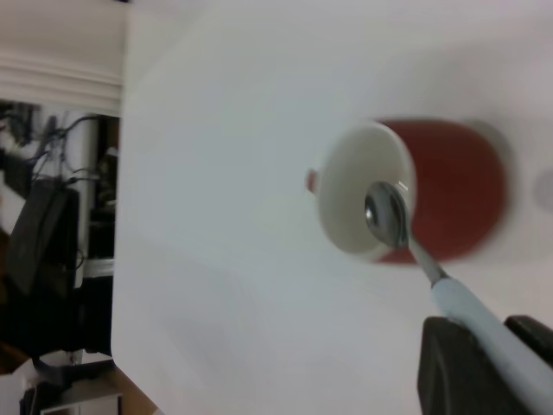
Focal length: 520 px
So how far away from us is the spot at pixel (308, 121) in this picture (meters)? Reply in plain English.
The depth is 0.466 m.
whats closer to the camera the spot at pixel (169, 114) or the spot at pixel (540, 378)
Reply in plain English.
That would be the spot at pixel (540, 378).
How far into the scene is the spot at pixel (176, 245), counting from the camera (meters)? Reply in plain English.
That's 0.684 m.
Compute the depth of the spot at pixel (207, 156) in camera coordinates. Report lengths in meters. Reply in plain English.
Maybe 0.613 m.
